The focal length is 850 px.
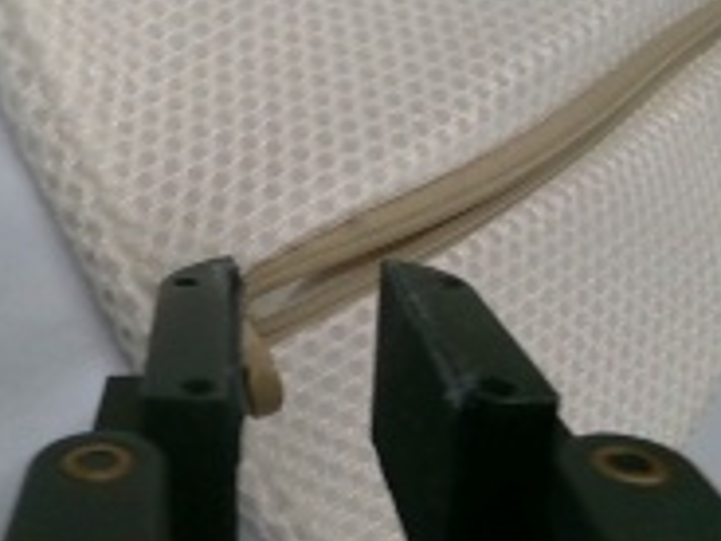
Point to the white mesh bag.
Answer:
(413, 29)

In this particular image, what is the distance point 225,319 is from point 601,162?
0.156 meters

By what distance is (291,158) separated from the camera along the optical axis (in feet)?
0.540

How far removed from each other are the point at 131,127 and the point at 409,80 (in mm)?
66

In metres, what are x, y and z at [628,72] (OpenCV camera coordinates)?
(0.069, -0.052, 0.243)

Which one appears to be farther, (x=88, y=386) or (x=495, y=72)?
(x=495, y=72)

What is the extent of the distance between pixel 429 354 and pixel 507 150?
12.2cm

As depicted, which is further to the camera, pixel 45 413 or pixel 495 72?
pixel 495 72

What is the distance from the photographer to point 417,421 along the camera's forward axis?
0.090m

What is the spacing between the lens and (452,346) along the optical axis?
88 mm

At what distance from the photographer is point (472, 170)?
0.193 m

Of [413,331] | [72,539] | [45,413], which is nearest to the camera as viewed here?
[72,539]

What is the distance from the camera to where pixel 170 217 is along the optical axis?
5.80 inches

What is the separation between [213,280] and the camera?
0.101m

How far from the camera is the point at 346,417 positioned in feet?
0.524

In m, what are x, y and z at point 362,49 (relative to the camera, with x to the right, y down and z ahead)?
(0.000, -0.046, 0.184)

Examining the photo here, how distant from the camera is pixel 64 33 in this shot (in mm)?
145

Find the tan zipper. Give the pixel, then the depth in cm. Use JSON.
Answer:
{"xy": [550, 147], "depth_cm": 21.3}

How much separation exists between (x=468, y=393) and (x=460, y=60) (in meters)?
0.134
